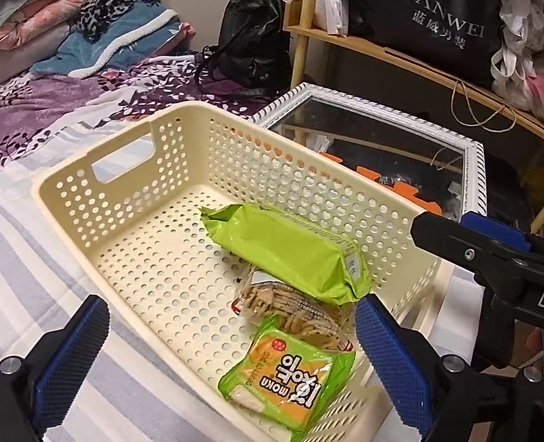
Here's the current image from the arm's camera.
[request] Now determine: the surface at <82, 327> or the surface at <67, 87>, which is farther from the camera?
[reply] the surface at <67, 87>
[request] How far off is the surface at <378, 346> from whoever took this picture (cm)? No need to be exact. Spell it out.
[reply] ten centimetres
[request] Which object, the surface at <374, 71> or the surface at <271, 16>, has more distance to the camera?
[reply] the surface at <374, 71>
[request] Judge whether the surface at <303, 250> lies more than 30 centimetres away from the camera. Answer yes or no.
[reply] no
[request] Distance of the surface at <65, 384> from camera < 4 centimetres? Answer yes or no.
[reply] no
